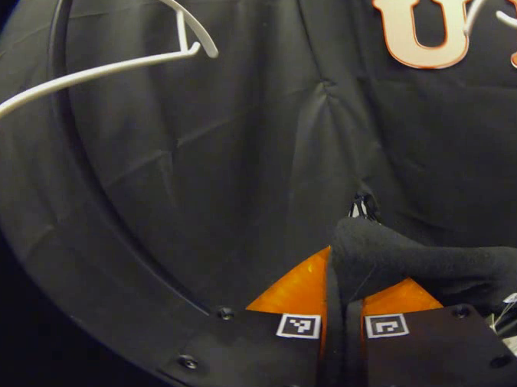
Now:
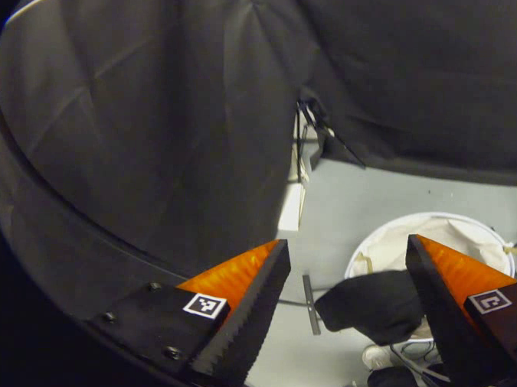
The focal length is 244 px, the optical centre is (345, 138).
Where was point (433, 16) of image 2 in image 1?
[491, 125]
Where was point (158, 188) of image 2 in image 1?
[213, 255]
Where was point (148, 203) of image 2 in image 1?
[200, 266]
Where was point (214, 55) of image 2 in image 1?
[287, 142]
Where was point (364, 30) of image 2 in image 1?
[427, 135]
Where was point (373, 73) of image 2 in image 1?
[429, 174]
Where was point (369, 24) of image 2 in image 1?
[432, 130]
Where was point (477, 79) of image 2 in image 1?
out of view
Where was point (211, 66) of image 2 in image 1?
[283, 153]
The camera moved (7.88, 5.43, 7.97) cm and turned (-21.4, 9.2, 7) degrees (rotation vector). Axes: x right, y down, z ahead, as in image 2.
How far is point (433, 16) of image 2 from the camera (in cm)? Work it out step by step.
In image 1: (491, 125)
Lens distortion: too large to triangulate
Depth ~ 65.7 cm
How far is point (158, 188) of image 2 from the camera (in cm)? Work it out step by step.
In image 1: (213, 255)
Lens distortion: too large to triangulate
Depth ~ 50.2 cm
